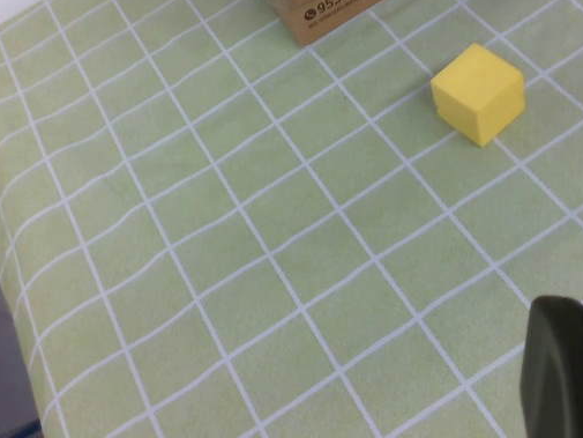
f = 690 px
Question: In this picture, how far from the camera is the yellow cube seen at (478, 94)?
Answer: 381 mm.

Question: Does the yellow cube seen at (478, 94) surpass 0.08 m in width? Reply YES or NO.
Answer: NO.

